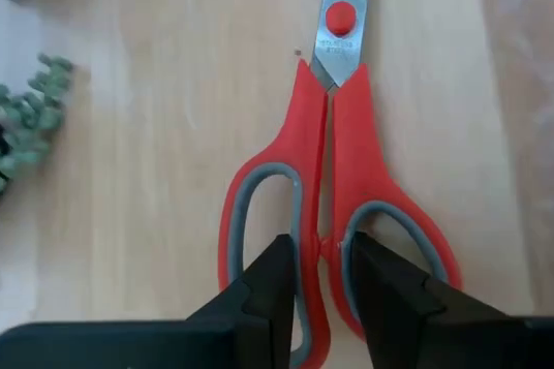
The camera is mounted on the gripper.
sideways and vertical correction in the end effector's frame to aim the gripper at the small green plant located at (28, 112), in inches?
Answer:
It's 6.1 inches left and 1.2 inches up in the gripper's frame.
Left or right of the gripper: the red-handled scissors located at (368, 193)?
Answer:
For the red-handled scissors located at (368, 193), it's right.
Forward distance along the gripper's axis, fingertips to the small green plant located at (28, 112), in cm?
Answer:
Still 9.1 centimetres.
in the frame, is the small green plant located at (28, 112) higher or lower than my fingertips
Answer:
The small green plant located at (28, 112) is higher in the frame.
